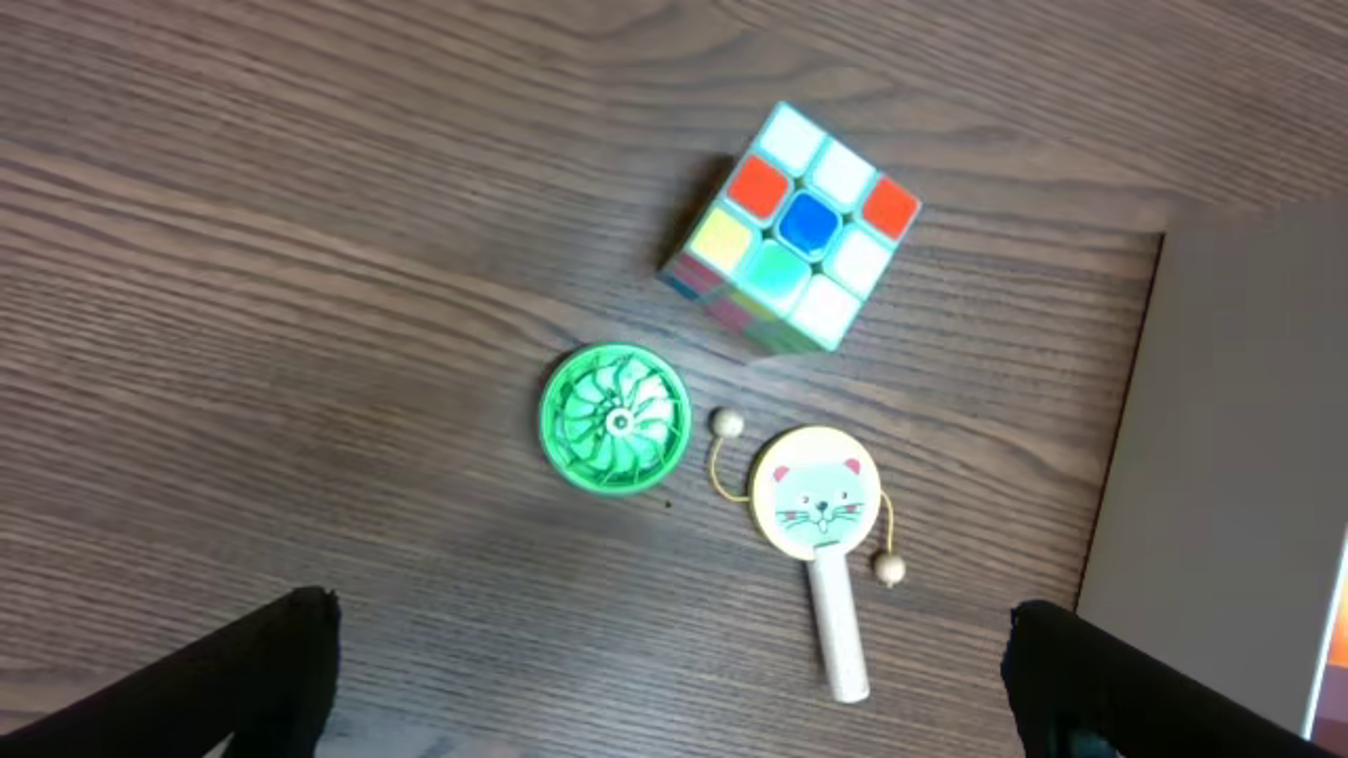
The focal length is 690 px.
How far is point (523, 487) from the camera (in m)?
0.25
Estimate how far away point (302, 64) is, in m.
0.23
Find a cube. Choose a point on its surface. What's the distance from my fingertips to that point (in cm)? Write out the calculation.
Where the fingertips would meet: pixel (671, 623), depth ≈ 9.5 cm
Cube: pixel (780, 264), depth ≈ 20.5 cm
Ahead = object depth - fingertip depth = 20.5 - 9.5 = 11.0 cm
Right of the fingertips ≈ 3.1 cm
Down from the fingertips ≈ -6.9 cm
Distance = √(ahead² + right² + down²) = √(11.0² + 3.1² + (-6.9)²) = 13.3 cm
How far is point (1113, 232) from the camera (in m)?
0.29
